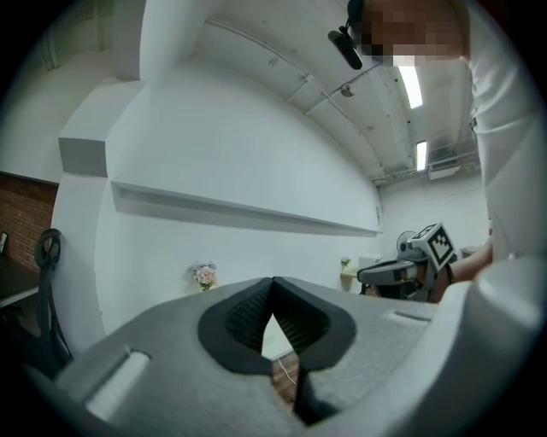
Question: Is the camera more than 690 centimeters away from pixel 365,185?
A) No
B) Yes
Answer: A) No

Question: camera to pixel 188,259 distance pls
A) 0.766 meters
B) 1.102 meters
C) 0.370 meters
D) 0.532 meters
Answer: A) 0.766 meters

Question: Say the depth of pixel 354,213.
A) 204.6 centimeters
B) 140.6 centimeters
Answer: A) 204.6 centimeters

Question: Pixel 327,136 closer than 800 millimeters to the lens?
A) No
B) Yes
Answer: A) No

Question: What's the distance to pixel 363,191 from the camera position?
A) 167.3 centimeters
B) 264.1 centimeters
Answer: B) 264.1 centimeters

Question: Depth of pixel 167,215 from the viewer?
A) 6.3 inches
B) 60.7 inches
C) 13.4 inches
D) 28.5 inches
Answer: D) 28.5 inches

